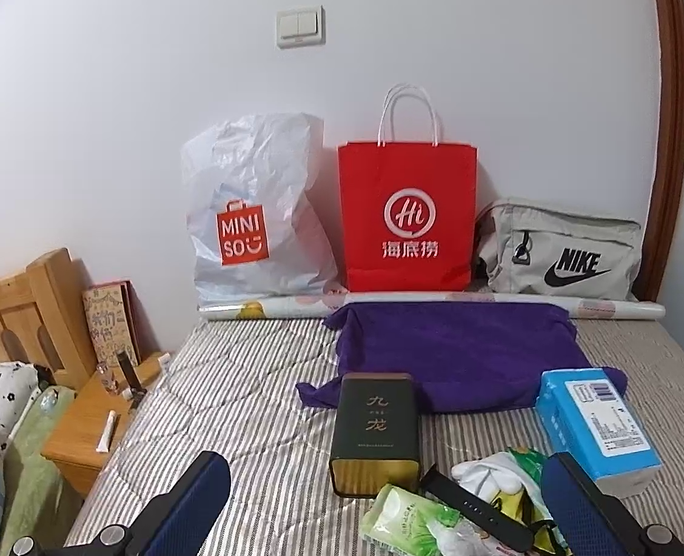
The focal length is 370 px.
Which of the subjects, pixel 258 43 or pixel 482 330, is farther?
pixel 258 43

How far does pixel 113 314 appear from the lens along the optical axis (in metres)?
0.813

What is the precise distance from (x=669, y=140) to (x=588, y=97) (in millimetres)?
224

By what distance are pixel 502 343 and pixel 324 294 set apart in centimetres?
29.7

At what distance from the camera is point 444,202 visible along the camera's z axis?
1.972 feet

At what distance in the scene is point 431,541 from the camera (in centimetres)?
23.6

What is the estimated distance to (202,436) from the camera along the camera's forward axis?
0.398 m

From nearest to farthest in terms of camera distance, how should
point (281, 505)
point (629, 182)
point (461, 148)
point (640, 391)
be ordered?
point (281, 505)
point (640, 391)
point (461, 148)
point (629, 182)

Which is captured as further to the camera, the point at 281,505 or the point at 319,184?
the point at 319,184

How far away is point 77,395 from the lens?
29.12 inches

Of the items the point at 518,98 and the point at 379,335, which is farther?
the point at 518,98

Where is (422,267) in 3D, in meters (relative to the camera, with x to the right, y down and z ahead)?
(0.141, -0.021, 0.650)

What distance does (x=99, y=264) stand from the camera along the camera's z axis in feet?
2.681

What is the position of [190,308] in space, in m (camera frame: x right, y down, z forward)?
(-0.368, 0.062, 0.852)

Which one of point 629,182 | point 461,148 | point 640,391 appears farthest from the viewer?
point 629,182

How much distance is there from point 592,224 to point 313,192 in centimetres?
52.3

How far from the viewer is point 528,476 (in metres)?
0.258

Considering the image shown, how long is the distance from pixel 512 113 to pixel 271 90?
18.14 inches

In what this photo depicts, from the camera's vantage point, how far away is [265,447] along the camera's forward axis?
14.88 inches

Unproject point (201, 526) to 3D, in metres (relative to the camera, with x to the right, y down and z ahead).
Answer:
(-0.040, 0.063, 0.077)

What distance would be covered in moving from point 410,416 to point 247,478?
0.601ft

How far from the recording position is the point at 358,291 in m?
0.688

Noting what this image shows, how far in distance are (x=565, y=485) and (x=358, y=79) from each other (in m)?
0.710
